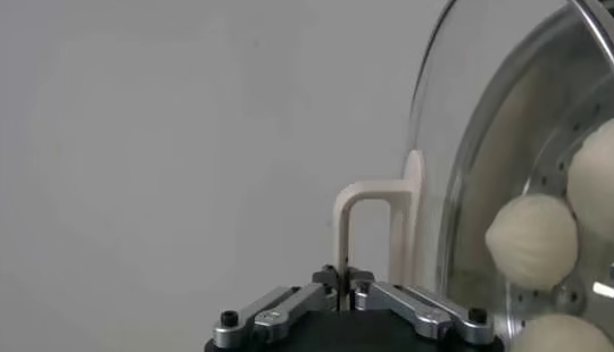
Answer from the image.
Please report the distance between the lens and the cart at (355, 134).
No cart in this image
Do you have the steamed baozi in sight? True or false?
True
